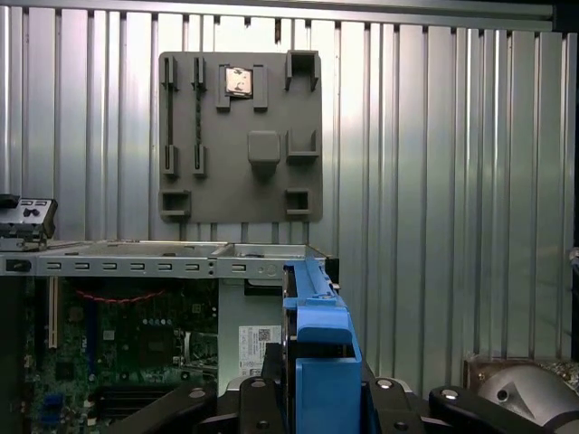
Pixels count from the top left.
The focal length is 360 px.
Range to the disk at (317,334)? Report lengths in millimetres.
115

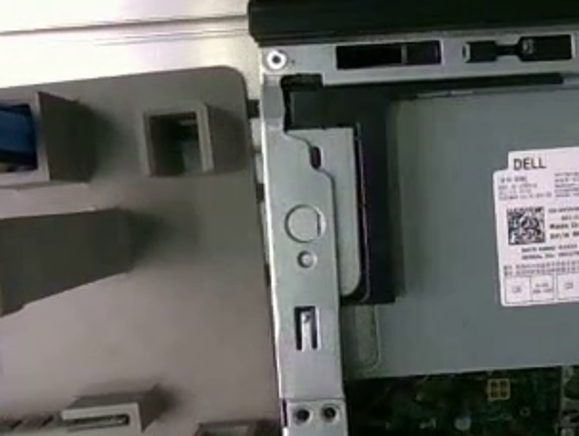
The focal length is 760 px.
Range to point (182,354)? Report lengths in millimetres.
371

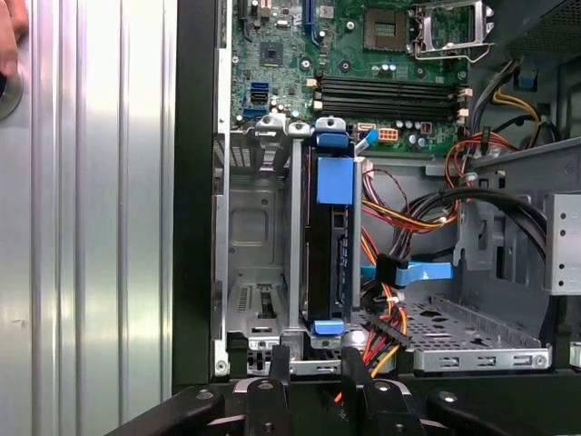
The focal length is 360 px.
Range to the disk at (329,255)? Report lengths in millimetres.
206

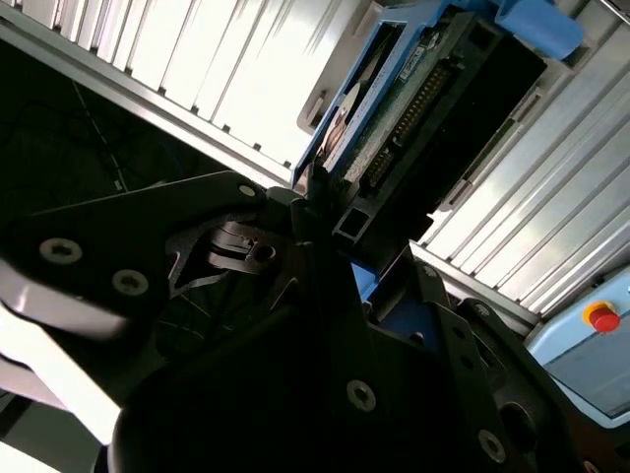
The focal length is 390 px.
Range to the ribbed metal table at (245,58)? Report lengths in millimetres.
402

